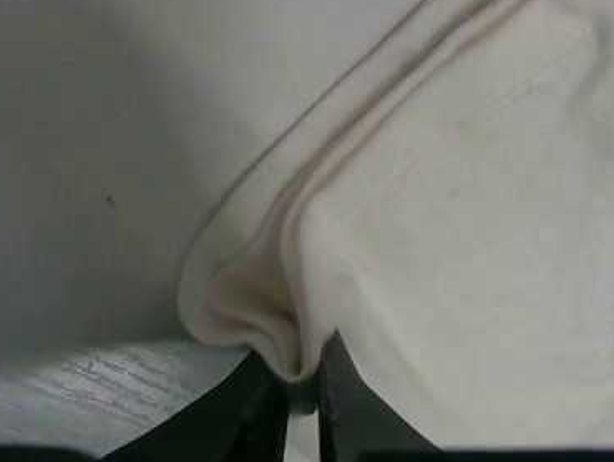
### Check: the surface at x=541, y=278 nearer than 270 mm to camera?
Yes

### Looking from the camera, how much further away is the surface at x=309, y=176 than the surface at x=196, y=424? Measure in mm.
41 mm

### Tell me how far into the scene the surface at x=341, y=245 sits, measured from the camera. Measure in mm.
141 mm

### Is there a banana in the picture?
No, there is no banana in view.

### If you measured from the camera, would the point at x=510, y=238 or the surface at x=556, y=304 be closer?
The point at x=510, y=238

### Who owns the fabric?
The photo doesn't show who owns the fabric, so I can't tell.

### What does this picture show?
A dark gripper is pinching a folded piece of off-white fabric, with a plain greyish area at the upper left and a grey wood-grain surface at the lower left.

